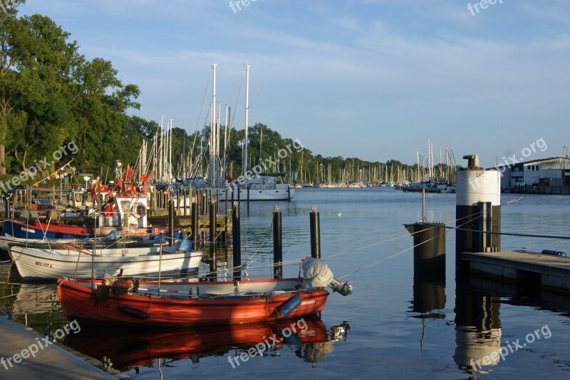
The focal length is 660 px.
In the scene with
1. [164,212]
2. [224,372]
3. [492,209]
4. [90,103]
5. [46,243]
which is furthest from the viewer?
[90,103]

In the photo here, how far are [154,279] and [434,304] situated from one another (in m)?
9.66

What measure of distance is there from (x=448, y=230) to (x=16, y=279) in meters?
28.6

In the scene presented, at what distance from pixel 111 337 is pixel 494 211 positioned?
42.7 ft

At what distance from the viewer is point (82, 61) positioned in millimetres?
74312

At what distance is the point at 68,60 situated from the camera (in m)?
70.9

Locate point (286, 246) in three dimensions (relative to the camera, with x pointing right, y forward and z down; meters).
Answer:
(0.06, 40.00, 3.41)

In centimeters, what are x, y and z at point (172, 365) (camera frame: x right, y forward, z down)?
(-257, 1512, 402)

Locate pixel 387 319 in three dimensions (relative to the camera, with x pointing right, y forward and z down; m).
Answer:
(3.03, 19.58, 3.85)

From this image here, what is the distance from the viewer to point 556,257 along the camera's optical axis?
22547 millimetres

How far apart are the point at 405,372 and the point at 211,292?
7.13 m

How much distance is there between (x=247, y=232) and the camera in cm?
5094

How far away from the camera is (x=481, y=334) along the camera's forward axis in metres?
17.6

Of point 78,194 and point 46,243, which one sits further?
point 78,194

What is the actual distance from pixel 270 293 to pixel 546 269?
870 centimetres

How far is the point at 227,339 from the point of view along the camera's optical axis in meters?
17.4

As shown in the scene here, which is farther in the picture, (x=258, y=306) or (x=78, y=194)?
(x=78, y=194)

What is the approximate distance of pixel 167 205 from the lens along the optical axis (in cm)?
5531

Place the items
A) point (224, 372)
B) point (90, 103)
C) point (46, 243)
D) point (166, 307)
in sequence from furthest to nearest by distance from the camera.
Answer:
point (90, 103) → point (46, 243) → point (166, 307) → point (224, 372)

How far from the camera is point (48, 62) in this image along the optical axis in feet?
220

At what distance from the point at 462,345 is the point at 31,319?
12.1 metres

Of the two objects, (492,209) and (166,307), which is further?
(492,209)

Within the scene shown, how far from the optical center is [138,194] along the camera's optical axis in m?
33.0
